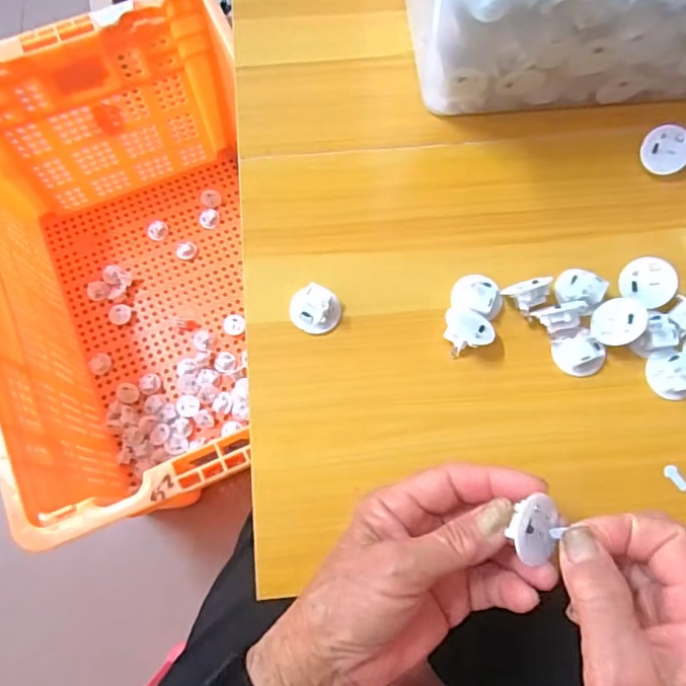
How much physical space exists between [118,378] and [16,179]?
1.141ft

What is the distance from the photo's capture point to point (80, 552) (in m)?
0.78

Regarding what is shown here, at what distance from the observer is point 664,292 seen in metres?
0.37

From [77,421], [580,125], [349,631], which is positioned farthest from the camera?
[77,421]

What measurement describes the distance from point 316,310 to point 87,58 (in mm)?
562

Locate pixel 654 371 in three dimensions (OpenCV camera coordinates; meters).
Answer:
(0.200, 0.018, 0.370)

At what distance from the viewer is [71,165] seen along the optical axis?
849 millimetres

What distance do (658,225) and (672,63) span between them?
10.6 centimetres

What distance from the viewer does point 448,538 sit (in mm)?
267

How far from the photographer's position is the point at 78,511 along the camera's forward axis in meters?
0.52

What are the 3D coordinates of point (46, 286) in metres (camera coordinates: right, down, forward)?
(-0.447, -0.085, 0.846)

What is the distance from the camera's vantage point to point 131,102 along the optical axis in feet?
2.62

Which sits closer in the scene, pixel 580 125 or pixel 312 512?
pixel 312 512

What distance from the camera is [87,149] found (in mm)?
839

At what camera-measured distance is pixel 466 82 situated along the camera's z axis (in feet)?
1.29

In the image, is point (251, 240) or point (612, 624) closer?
point (612, 624)

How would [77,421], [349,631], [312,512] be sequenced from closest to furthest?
1. [349,631]
2. [312,512]
3. [77,421]

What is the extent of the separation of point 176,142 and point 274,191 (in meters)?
0.60

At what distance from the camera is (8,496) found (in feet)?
1.68

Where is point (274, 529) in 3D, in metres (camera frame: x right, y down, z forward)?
(-0.041, 0.111, 0.336)

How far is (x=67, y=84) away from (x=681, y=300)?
29.06 inches

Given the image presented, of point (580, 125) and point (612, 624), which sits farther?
point (580, 125)

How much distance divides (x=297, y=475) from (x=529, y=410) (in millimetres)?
152
